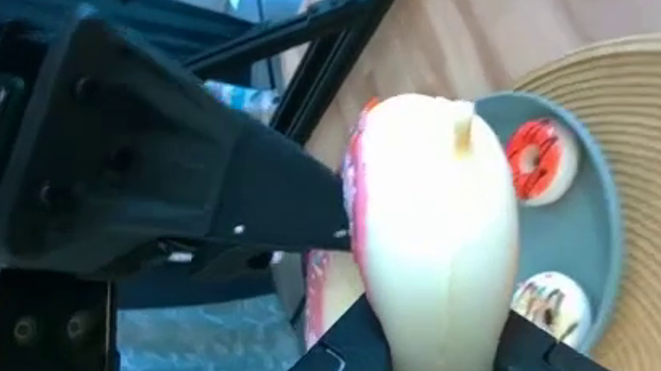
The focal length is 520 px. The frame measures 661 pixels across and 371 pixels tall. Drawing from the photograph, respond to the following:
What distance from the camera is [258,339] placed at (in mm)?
2202

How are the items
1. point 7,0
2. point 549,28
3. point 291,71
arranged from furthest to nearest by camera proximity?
1. point 7,0
2. point 291,71
3. point 549,28

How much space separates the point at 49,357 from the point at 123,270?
35mm

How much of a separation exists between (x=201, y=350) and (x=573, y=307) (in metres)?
2.056

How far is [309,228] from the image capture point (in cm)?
11.8

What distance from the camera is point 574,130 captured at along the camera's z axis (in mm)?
269

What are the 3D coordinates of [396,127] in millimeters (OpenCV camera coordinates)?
(10, -9, 82)

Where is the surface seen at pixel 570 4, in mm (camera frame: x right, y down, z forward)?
(142, -108, 303)

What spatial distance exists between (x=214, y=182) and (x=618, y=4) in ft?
0.836

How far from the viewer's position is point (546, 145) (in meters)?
0.276

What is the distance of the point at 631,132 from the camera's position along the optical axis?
254 mm

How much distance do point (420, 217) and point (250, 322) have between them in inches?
89.15

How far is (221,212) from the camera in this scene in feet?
0.400

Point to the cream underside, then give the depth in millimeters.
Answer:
(433,283), 70 millimeters

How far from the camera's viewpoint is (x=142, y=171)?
128 millimetres

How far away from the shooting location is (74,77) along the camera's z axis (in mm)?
120

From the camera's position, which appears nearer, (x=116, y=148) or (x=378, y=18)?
(x=116, y=148)

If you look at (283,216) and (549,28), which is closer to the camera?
(283,216)
